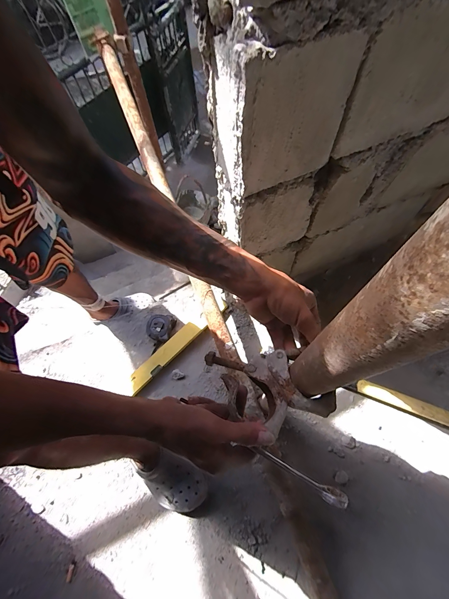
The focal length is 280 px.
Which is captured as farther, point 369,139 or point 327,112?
point 369,139

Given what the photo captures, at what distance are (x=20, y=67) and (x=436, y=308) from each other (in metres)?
0.31

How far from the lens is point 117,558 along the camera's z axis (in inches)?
26.10

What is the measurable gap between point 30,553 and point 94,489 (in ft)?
0.58

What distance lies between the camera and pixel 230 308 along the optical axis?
90.0 cm

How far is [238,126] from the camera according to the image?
1.175 feet

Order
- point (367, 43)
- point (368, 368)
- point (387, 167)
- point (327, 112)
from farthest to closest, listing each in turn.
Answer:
point (387, 167)
point (327, 112)
point (367, 43)
point (368, 368)

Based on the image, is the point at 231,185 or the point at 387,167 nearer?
the point at 231,185

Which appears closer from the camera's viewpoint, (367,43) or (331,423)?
(367,43)

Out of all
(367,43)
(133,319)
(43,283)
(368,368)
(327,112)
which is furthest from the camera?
(133,319)

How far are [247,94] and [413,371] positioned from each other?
2.919 feet

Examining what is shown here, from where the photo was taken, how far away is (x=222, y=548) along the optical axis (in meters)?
0.66

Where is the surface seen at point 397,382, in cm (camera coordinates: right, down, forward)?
(53.4, 25.8, 85.7)

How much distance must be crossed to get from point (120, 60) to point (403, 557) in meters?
1.70

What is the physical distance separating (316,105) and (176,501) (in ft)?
2.73

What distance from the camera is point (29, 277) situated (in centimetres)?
55.0

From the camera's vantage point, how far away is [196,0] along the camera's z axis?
316mm

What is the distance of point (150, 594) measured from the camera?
633 mm

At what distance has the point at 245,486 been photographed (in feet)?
2.36

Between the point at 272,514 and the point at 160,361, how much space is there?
0.49m

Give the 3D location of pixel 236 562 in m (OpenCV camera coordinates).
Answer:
(0.029, 0.621, 0.656)

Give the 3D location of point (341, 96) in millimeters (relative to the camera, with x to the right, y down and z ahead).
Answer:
(157, -273, 373)

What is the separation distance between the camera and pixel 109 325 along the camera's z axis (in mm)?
910
